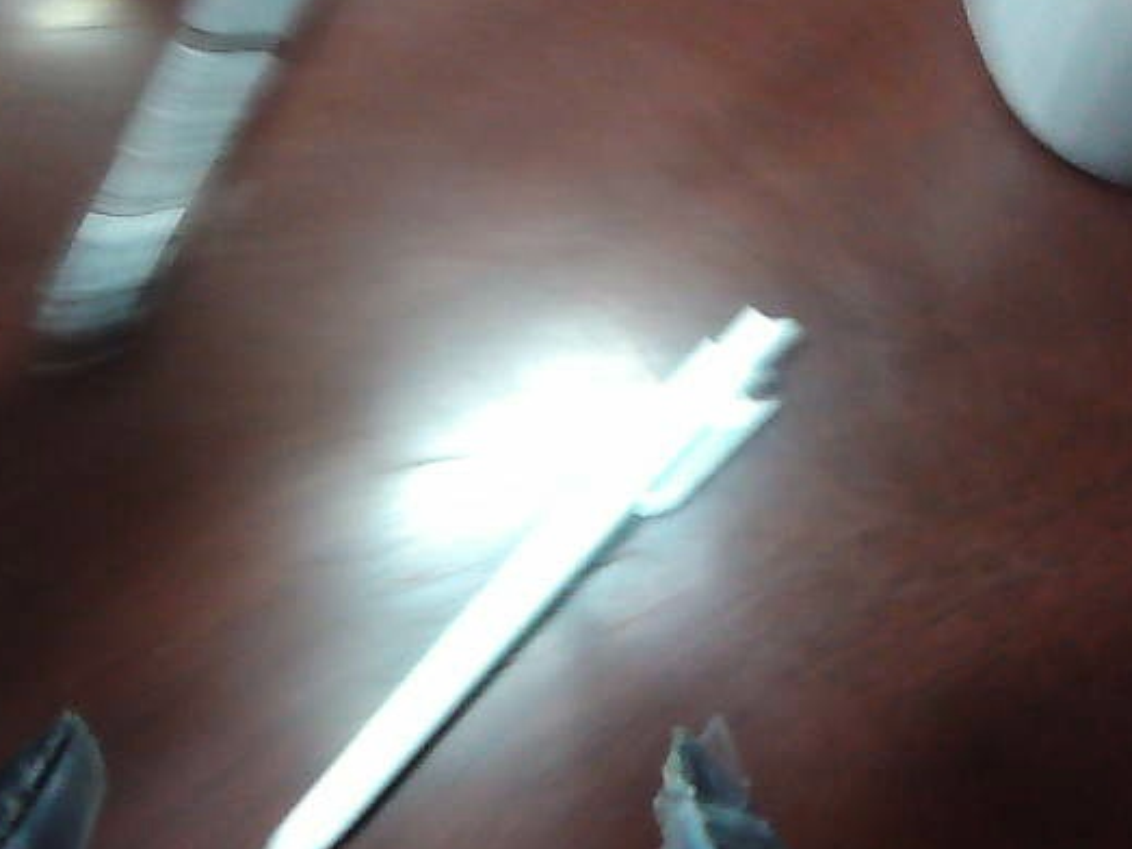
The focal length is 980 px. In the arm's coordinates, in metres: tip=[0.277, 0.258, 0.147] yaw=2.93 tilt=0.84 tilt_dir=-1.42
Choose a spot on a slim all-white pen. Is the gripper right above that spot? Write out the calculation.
Slim all-white pen: pixel (518, 598)
Where the gripper would land: (615, 676)
Offset right in the image ≈ -0.018 m
Offset up in the image ≈ 0.013 m
Image right, in the arm's axes = (cos(yaw), sin(yaw)) = (cos(2.93), sin(2.93)) = (-0.978, 0.210)
Image up, in the arm's axes = (-sin(yaw), cos(yaw)) = (-0.210, -0.978)
Move = offset right × image right + offset up × image up = -0.018 × (-0.978, 0.210) + 0.013 × (-0.210, -0.978) = (0.015, -0.016) m
New position = tip + move = (0.277, 0.258) + (0.015, -0.016) = (0.292, 0.242) m
Length of the move = √(0.015² + (-0.016)²) = 0.022 m
Lined up (within 0.02 m)? 0.022 ≥ 0.02, so no
